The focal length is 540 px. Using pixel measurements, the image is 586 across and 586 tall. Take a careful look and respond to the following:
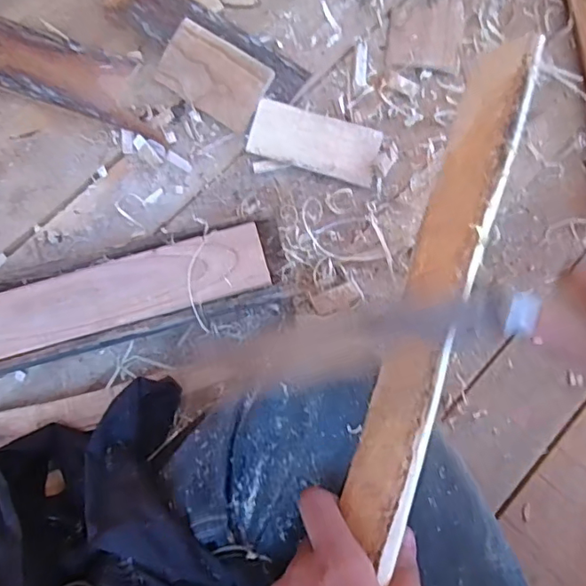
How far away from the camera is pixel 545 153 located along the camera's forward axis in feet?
1.96

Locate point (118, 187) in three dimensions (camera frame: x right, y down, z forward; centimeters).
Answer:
(-18.8, -11.3, 56.7)

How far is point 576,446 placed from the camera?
0.53 m

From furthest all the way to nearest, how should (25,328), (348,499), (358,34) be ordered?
(358,34) > (25,328) > (348,499)

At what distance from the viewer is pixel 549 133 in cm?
60.2

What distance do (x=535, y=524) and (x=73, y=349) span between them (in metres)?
0.45

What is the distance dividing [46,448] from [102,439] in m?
0.10

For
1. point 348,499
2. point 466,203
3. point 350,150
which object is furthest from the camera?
point 350,150

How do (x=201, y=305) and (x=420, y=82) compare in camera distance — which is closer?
(x=201, y=305)

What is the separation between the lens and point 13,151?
0.57m

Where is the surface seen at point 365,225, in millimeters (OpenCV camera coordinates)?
(76, -72, 570)

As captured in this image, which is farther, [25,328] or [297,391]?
[25,328]

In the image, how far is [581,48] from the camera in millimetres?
615

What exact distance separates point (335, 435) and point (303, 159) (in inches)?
13.15

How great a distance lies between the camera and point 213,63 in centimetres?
57.3

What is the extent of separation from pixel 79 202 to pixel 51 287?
12.4cm

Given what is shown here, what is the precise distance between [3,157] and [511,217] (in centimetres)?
55.1

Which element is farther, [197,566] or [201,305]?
[201,305]

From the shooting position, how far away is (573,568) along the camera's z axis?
498 mm

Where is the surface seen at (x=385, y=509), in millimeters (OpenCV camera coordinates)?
(49, 116, 292)

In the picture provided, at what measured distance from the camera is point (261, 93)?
22.29 inches

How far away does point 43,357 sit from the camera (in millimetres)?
471
